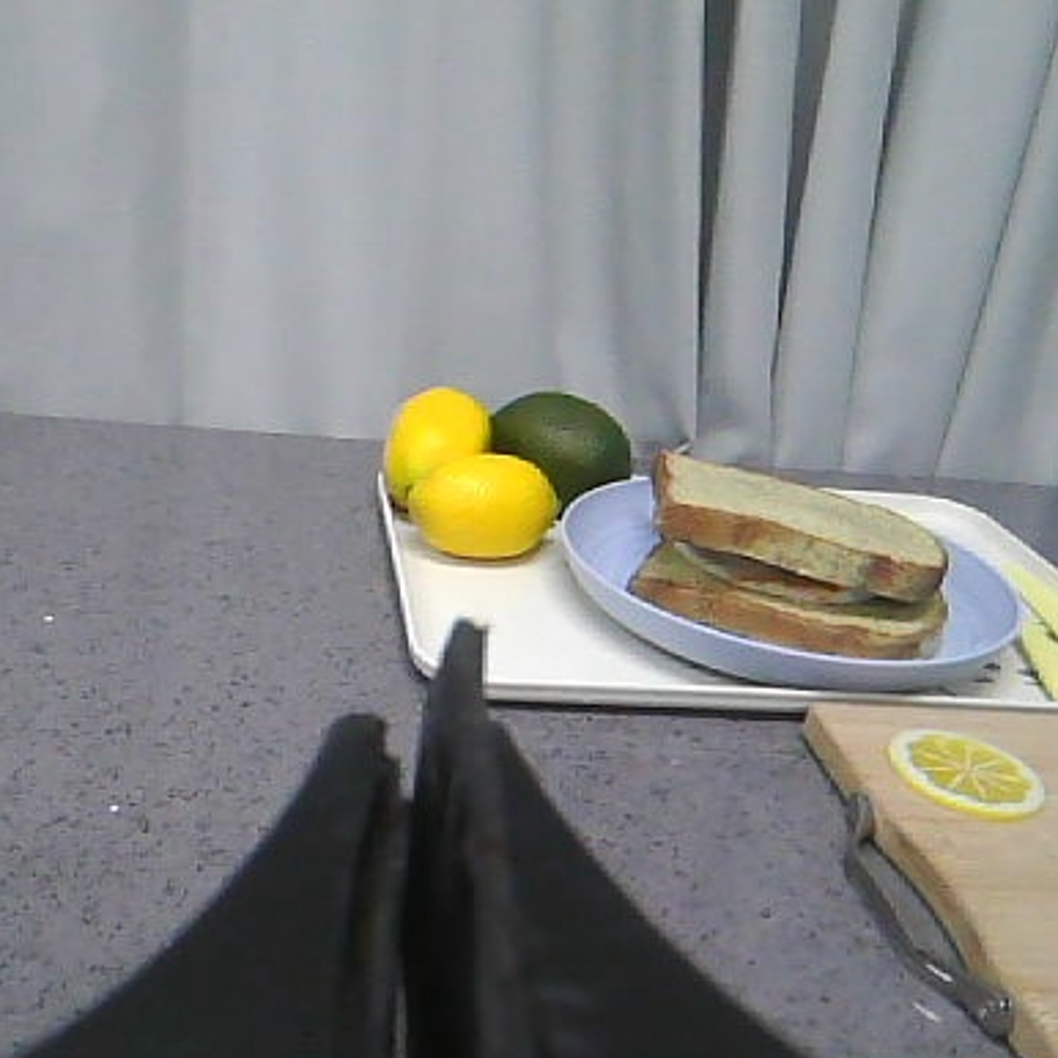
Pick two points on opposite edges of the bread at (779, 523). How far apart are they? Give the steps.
Real size ≈ 13.7 cm
Opposite edges: (656, 490), (944, 569)
Size in pixels = sqrt((944 - 656)^2 + (569 - 490)^2) = 299 px
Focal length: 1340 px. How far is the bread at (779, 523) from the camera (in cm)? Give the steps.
Depth = focal length * real size / size in pixels = 1340 * 13.7 / 299 = 61.4 cm
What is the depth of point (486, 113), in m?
0.823
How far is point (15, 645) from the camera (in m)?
0.579
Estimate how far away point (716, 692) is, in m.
0.583
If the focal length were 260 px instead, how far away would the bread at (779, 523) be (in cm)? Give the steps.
Depth = focal length * real size / size in pixels = 260 * 13.7 / 299 = 11.9 cm
